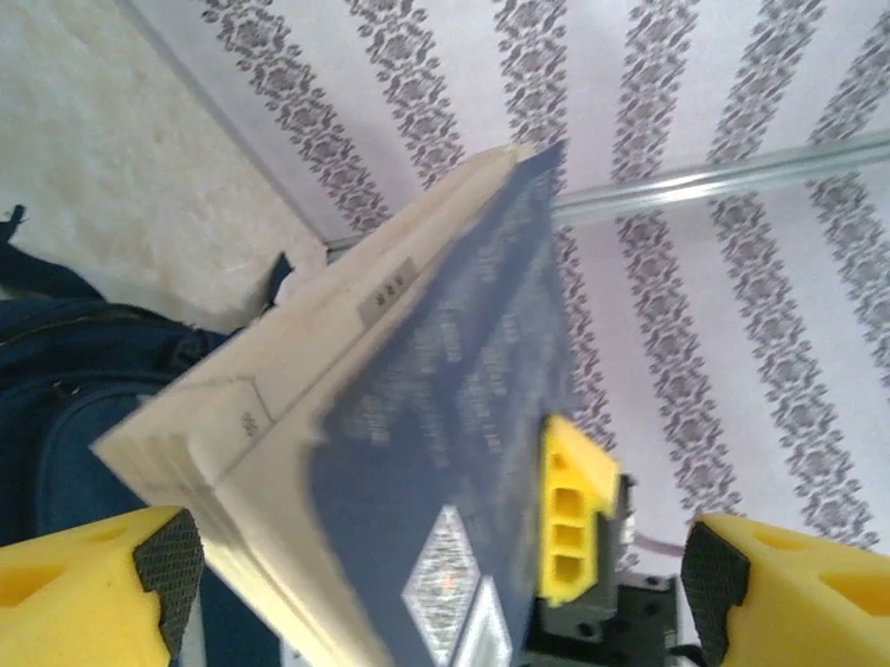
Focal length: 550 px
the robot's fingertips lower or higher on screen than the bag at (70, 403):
Lower.
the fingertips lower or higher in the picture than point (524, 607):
Higher.
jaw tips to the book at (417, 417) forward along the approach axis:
36 millimetres.
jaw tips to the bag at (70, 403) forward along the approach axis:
138 millimetres.
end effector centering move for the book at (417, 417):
Left 5 millimetres, then up 0 millimetres.
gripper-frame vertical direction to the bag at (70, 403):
Down.
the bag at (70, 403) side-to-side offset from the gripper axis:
Left 168 millimetres.
